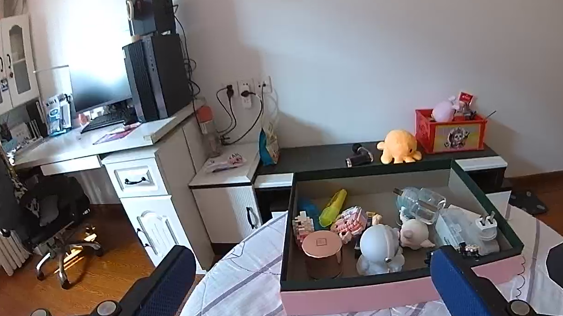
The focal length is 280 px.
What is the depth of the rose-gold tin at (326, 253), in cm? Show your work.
Actual span: about 3.7 cm
Opposite edges: (307, 255), (341, 253)
Apparent span = sqrt((341 - 307)^2 + (255 - 253)^2) = 34 px
Depth = focal length * actual span / apparent span = 280 * 3.7 / 34 = 30.5 cm
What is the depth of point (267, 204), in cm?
124.7
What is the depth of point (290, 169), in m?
1.27
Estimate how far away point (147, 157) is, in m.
0.94
